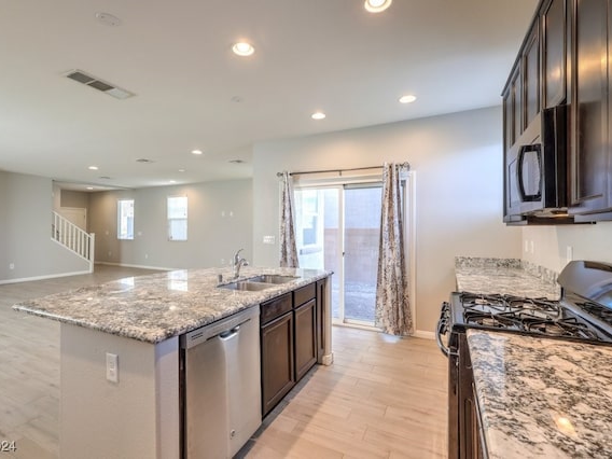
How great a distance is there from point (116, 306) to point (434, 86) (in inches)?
126

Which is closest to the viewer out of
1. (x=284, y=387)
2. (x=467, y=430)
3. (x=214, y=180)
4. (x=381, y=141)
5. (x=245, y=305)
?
(x=467, y=430)

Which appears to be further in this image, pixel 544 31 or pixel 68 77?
pixel 68 77

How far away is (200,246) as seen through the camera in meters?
8.86

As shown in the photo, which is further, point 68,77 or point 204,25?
point 68,77

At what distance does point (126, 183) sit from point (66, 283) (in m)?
3.21

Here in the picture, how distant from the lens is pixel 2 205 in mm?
6957

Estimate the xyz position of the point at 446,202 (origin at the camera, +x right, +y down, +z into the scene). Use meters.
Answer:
(1.70, -0.33, 3.69)

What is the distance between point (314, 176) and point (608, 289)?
345 cm

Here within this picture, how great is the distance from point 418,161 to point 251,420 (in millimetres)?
3324

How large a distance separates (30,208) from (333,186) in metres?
7.97

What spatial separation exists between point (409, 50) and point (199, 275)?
2560mm

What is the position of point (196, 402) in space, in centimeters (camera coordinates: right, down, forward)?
(-53, 84, 146)

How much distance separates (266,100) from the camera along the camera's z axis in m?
3.21

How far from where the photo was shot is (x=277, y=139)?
4.61 metres

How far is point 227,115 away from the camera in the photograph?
11.9 feet

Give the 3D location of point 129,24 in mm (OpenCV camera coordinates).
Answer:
(-1167, -1359, 1972)

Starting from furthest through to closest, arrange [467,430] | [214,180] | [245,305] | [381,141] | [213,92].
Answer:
[214,180], [381,141], [213,92], [245,305], [467,430]

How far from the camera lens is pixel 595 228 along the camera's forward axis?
5.71 feet

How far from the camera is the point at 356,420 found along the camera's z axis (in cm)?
216

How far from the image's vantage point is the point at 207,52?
2312 millimetres

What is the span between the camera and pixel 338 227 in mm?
4355

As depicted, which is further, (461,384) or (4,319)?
(4,319)
